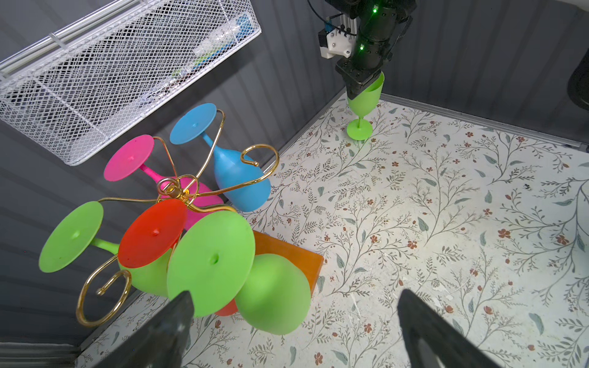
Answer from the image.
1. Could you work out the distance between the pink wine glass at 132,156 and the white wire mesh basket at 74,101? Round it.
Approximately 10 centimeters
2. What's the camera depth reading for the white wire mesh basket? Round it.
Approximately 28 centimeters
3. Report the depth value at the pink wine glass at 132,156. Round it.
Approximately 28 centimeters
